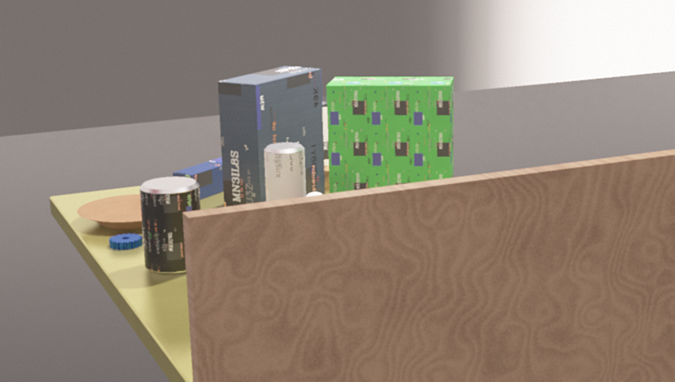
Looking at this photo, what's the depth of the can located at (166, 222) in feet? Round it. Answer: 5
How far from the box located at (267, 122) is the can located at (166, 222) in feet? Round it. Answer: 1
Give me the depth of pixel (415, 112). Give it in feet. Round it. Answer: 5
What's the z-distance of the box located at (267, 122) from the camera in feet? Round it. Answer: 5
Order the gear located at (126, 242) and pixel (454, 118) by distance to the camera: which is closest? Answer: gear located at (126, 242)
Along the viewing direction, how far away is pixel (274, 98) in feet? Round it. Answer: 5
Work out how far pixel (540, 359) is from the camera's viewpoint. Give it in feet. Round it. Answer: 4
Please determine how far apart pixel (454, 118) and the gear located at (126, 242) are. Give it in feet. Round it. Answer: 16
